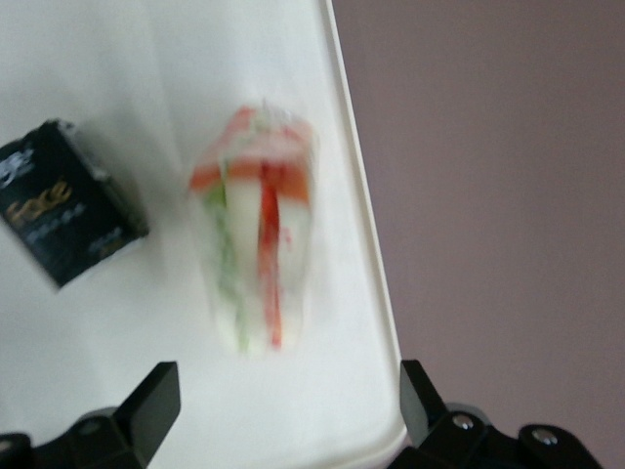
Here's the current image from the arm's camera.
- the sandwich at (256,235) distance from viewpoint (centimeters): 20
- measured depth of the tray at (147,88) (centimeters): 22
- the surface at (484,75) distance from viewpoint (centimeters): 26
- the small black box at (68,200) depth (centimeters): 19
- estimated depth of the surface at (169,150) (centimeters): 23
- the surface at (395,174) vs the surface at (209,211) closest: surface at (209,211)
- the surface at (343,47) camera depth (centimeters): 24
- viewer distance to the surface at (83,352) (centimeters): 23
